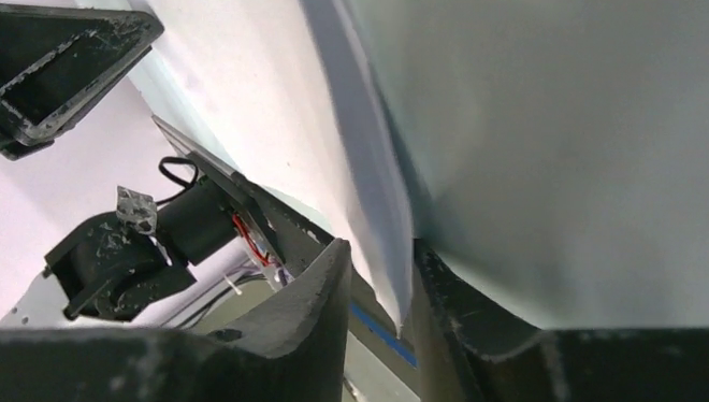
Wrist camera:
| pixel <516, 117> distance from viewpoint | 3.1 in |
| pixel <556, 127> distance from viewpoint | 2.9 in |
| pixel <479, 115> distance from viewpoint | 3.4 in |
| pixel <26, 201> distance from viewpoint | 25.4 in |
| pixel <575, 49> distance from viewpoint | 2.4 in |
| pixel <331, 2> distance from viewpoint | 4.2 in |
